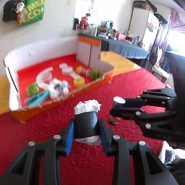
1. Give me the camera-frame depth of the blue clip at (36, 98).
Around 164 millimetres.
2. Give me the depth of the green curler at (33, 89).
Around 173 millimetres.
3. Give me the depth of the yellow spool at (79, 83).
Around 221 millimetres.
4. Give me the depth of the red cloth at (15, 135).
Around 107 millimetres.
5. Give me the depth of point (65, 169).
Around 92 millimetres.
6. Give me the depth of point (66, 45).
Around 304 millimetres.
